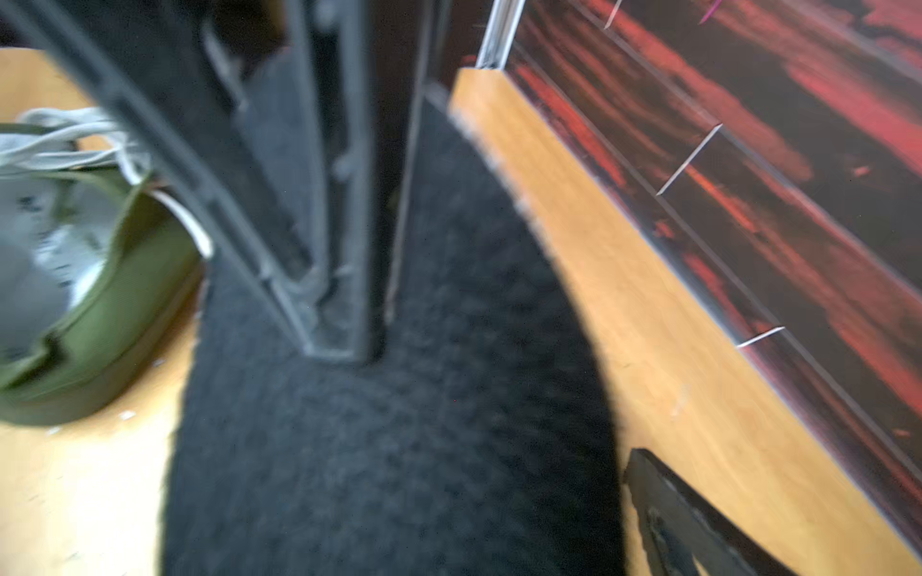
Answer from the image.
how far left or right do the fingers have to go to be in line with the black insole Left by 0.032 m.
